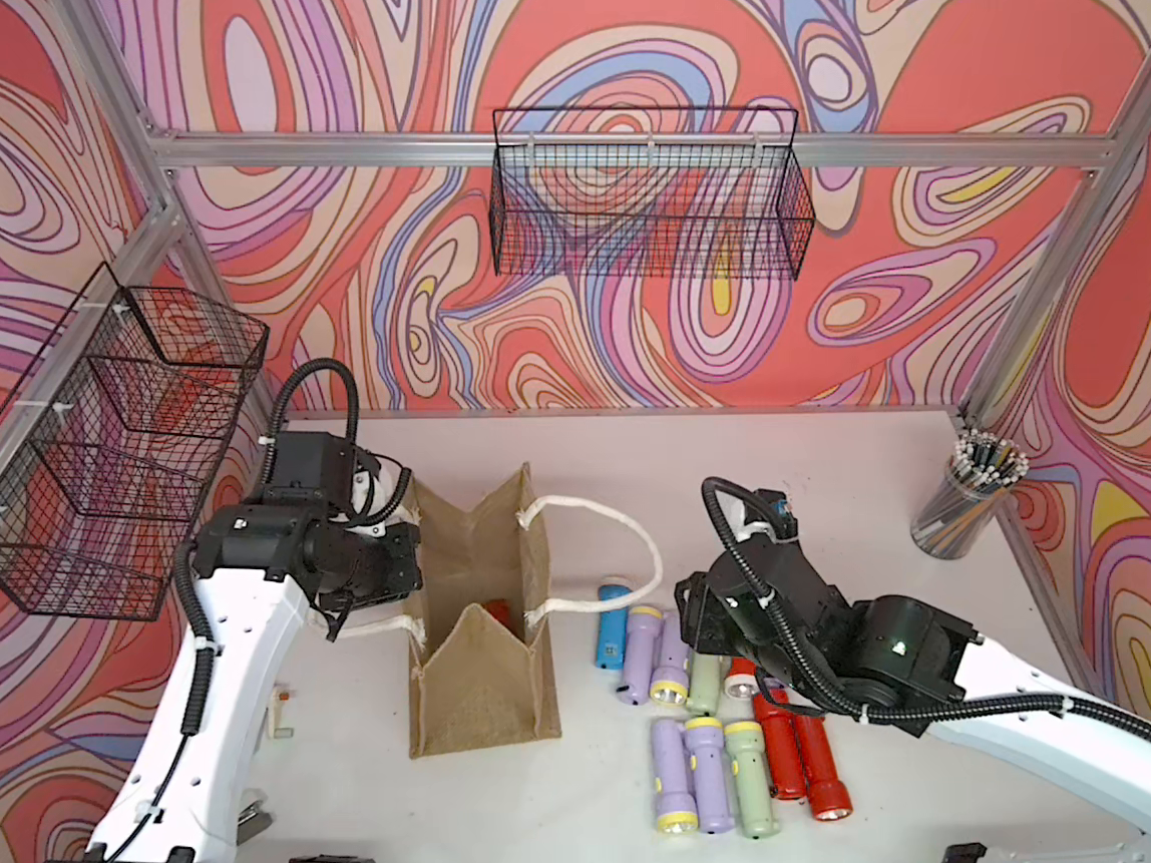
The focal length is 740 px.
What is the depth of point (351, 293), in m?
1.088
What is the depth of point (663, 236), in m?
1.030
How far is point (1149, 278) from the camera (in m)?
0.857
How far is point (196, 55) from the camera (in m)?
0.835
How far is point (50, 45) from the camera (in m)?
0.765
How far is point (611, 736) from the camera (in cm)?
88.9
